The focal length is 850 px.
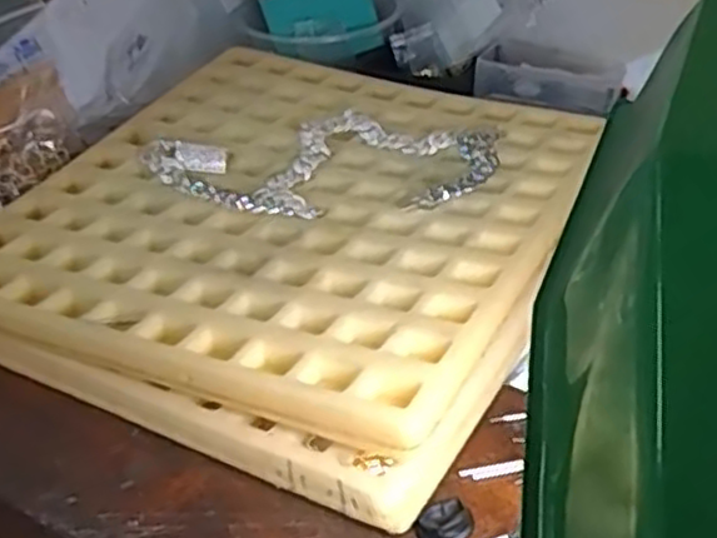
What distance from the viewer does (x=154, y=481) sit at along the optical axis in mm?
331

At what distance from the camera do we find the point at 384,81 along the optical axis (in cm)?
51.3

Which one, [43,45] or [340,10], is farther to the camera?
[340,10]

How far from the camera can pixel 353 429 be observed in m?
0.295

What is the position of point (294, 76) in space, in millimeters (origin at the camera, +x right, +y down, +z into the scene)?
(-40, -121, 532)

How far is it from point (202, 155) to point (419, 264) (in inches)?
5.80

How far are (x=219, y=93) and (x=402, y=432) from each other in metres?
0.299

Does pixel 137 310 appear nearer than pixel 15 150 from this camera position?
Yes

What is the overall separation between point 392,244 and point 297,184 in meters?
0.077

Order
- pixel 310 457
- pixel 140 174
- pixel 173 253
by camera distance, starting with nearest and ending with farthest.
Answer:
pixel 310 457 < pixel 173 253 < pixel 140 174

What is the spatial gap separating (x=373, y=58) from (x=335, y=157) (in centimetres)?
15.3

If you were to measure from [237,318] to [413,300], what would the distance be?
0.071 meters

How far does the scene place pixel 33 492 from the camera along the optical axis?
1.084 ft

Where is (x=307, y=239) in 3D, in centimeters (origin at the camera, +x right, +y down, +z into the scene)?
(-2.3, -1.4, 39.0)

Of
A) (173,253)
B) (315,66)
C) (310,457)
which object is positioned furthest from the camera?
(315,66)

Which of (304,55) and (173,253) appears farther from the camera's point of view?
(304,55)

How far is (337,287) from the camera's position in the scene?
0.356 m

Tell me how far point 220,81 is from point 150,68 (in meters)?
0.056

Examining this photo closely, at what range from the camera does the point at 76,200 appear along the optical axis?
1.434 ft

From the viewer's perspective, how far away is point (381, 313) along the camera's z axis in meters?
0.337

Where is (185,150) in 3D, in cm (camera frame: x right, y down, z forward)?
(-9.0, -6.3, 45.1)

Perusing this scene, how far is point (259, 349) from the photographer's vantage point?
328 mm

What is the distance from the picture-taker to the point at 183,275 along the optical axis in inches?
14.88
